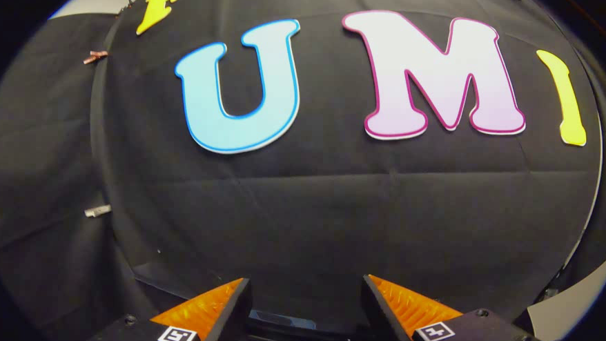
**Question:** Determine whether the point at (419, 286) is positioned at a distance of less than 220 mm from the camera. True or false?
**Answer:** false

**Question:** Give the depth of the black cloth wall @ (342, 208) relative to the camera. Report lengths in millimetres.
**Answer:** 420 mm

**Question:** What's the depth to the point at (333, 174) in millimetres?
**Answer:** 414 mm

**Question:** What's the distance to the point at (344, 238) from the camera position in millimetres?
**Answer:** 430 mm

